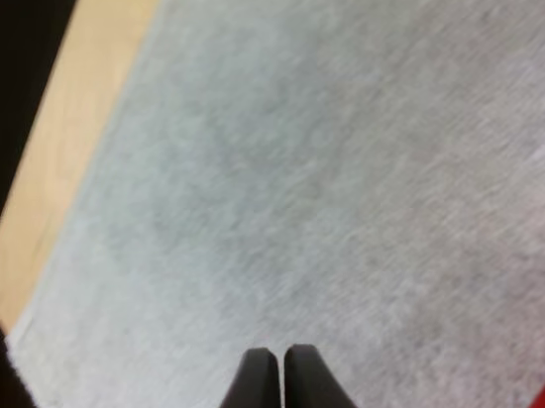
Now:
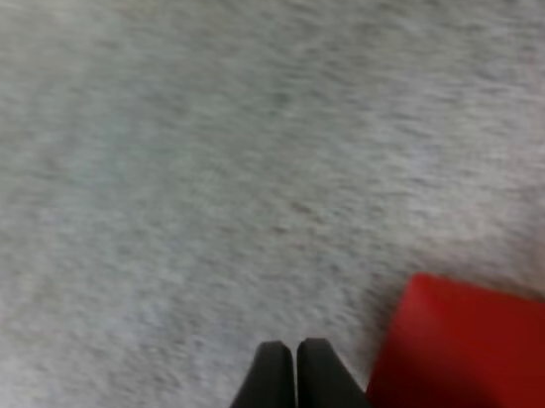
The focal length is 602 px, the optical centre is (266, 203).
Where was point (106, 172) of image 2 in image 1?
[383, 181]
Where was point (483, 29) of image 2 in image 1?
out of view
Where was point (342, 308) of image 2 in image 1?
out of view
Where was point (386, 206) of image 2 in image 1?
out of view
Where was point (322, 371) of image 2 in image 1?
on the gripper
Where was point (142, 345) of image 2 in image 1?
[400, 326]
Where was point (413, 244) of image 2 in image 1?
out of view
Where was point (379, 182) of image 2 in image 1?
out of view
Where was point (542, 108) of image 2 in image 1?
out of view
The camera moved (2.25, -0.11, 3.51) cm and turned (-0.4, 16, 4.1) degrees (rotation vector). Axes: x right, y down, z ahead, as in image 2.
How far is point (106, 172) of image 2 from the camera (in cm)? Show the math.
Match in image 1: (383, 181)
Lens distortion: small
Corrected for the turn = (383, 181) rotated by (0.4, -16, -4.1) degrees = (211, 175)
Parallax in x = 211 - 106 = 105 px
Pixels from centre = 211 - 266 = -55 px
Depth = (focal length × move right - pixels from centre × move ahead) / parallax = (602 × 2.25 - (-55) × 3.51) / 105 = (1354.5 - (-193.05)) / 105 = 1547.55 / 105 = 14.7 cm
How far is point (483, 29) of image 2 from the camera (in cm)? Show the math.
Match in image 1: out of view, so can't triangulate
Depth ≈ 10.8 cm
